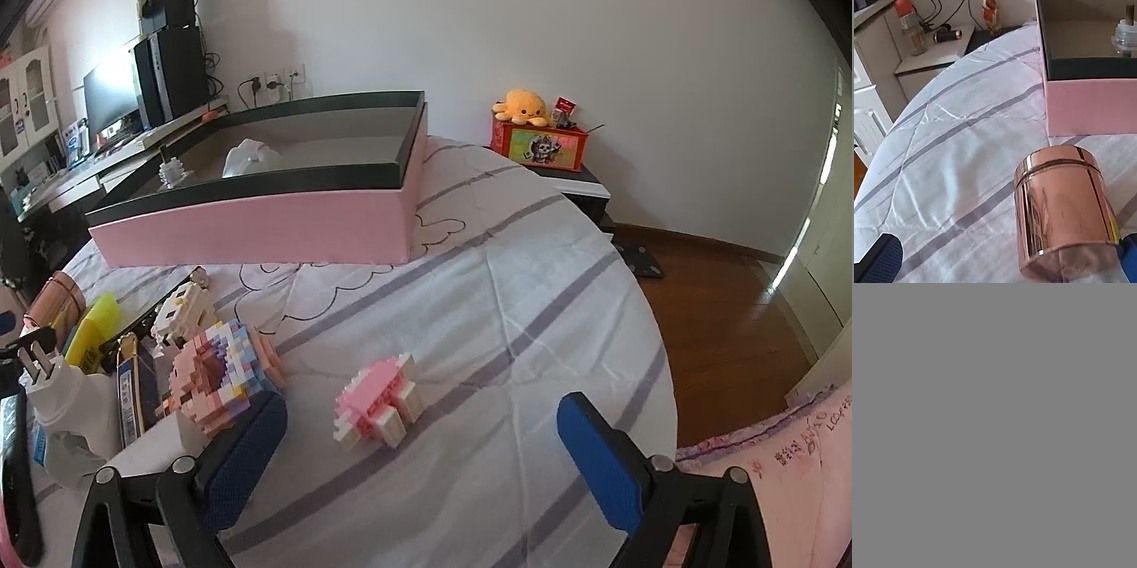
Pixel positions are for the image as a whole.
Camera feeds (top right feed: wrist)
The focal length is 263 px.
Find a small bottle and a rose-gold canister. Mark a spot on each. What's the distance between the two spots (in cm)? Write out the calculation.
Small bottle: pixel (1128, 39), depth ≈ 17.3 cm
Rose-gold canister: pixel (1062, 212), depth ≈ 10.0 cm
Gap across the image ≈ 13.5 cm
Depth gap = 17.3 − 10.0 = 7.3 cm
Straight-line distance = √(gap across the image² + depth gap²) = √(13.5² + 7.3²) = 15.3 cm
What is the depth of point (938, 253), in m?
0.131
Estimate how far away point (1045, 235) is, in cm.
9.6
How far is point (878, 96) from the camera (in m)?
0.860
